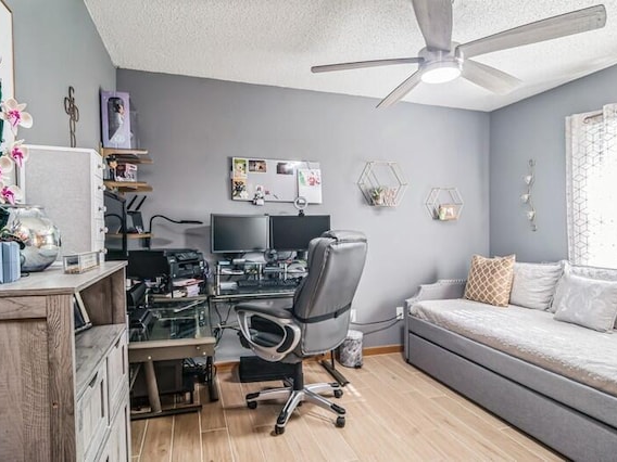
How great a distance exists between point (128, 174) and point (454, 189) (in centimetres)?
301

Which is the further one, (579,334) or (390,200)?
(390,200)

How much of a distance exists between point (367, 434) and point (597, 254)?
2.28 metres

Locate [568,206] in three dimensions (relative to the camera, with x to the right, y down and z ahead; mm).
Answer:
(2160, -203, 3012)

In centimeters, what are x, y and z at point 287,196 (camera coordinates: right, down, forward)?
(-18, -30, 319)

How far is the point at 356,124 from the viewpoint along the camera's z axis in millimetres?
3405

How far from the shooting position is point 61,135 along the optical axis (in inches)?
65.8

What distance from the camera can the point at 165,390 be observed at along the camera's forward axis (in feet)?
8.05

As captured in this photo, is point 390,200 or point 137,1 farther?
point 390,200

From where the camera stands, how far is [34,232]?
3.25 ft

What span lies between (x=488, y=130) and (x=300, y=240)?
243 cm

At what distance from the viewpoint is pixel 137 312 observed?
219 cm

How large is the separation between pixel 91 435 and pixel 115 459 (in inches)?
14.6

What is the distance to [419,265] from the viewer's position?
11.9 ft

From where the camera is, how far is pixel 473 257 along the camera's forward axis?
11.3 ft

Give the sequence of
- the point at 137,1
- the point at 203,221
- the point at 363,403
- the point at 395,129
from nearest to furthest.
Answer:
the point at 137,1 → the point at 363,403 → the point at 203,221 → the point at 395,129

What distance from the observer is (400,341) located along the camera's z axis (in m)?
3.54

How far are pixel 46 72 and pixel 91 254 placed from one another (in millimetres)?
919

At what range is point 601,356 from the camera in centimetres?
188

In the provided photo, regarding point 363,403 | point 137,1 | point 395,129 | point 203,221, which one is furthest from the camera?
point 395,129

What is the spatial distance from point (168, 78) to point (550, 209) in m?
3.44

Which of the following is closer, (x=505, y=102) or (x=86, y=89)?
(x=86, y=89)

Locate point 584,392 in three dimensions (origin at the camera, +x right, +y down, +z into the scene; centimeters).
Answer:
(136, 79, 178)
